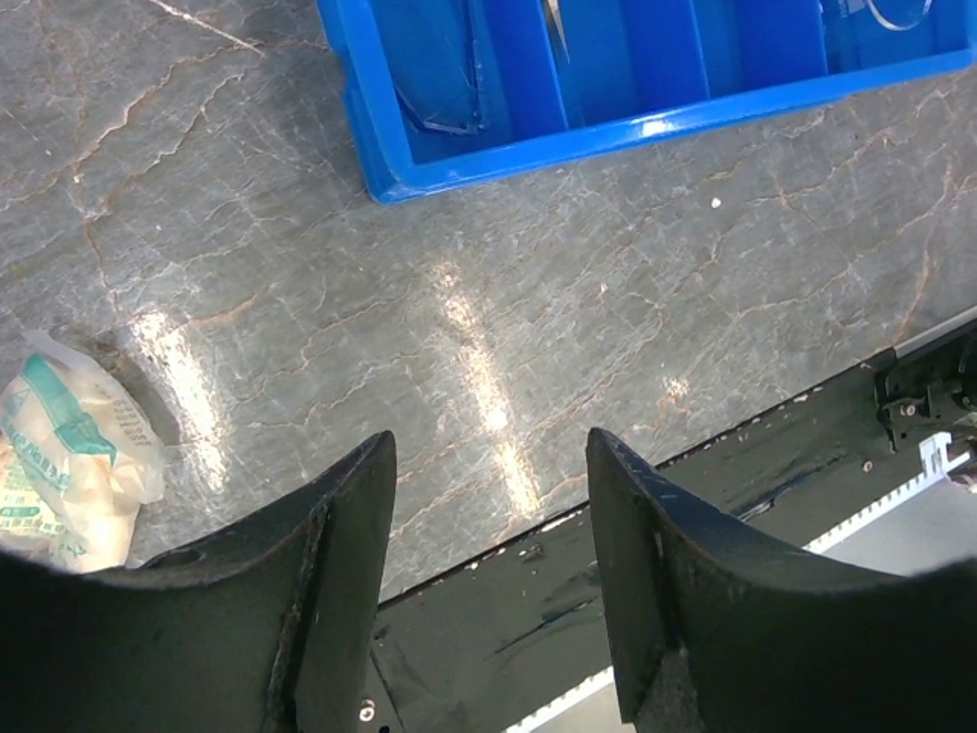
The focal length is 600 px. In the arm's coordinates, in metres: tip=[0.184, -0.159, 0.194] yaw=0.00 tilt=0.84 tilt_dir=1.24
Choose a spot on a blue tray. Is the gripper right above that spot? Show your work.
Blue tray: at (469, 90)
Where the gripper would land: (376, 372)
Gap right in the image ≈ 0.051 m
Gap up in the image ≈ 0.148 m
Image right, in the arm's axes = (cos(yaw), sin(yaw)) = (cos(0.00), sin(0.00)) = (1.000, 0.000)
Image up, in the arm's axes = (-sin(yaw), cos(yaw)) = (0.000, 1.000)
Move = gap right × image right + gap up × image up = 0.051 × (1.000, 0.000) + 0.148 × (0.000, 1.000) = (0.051, 0.148) m
New position = tip + move = (0.184, -0.159) + (0.051, 0.148) = (0.235, -0.011) m
Length of the move = √(0.051² + 0.148²) = 0.157 m
Lined up (within 0.02 m)? 0.157 ≥ 0.02, so no
